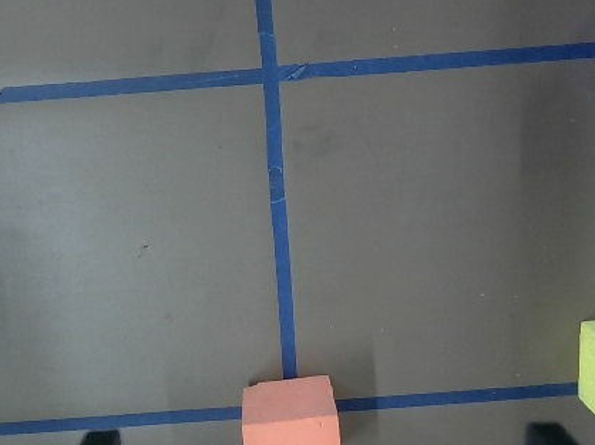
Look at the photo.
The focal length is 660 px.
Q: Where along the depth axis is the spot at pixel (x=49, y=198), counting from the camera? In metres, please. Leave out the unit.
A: 0.439
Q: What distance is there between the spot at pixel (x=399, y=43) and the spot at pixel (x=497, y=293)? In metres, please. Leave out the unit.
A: 0.186
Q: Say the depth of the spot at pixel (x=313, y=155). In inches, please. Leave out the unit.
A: 17.3
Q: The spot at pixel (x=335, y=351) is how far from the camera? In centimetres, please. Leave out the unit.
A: 47.4
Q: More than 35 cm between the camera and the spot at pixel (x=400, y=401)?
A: Yep
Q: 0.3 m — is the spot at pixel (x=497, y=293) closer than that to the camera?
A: Nope
